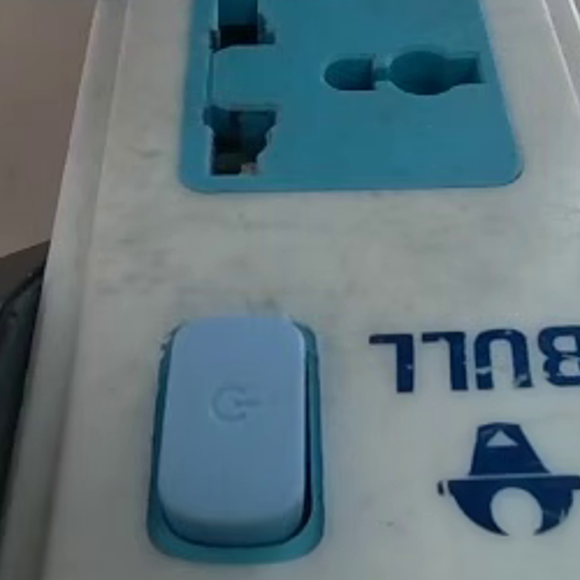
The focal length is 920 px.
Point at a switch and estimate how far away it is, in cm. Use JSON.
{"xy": [235, 437], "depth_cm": 6.8}
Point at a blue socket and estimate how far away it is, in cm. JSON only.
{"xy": [351, 80], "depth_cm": 9.9}
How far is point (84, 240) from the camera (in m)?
0.08
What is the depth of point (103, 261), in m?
0.08
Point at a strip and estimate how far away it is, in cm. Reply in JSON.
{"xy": [351, 223], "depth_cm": 8.3}
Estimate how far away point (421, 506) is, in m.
0.07
